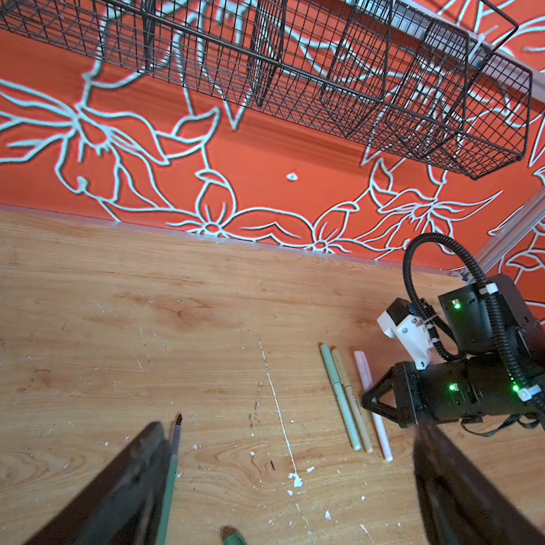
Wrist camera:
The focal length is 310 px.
Which side of the image centre is crowded by the pale pink pen located at (362, 364), right or left? Format: JSON -> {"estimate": "right"}
After exchanging the two side halves of this picture, would the left half contain the pale pink pen located at (362, 364)? Format: JSON -> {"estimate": "yes"}
If a vertical line through the gripper splits the frame and I delete the piece holding the light green pen located at (323, 347), is it the right or left piece that gets deleted? Format: JSON -> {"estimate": "right"}
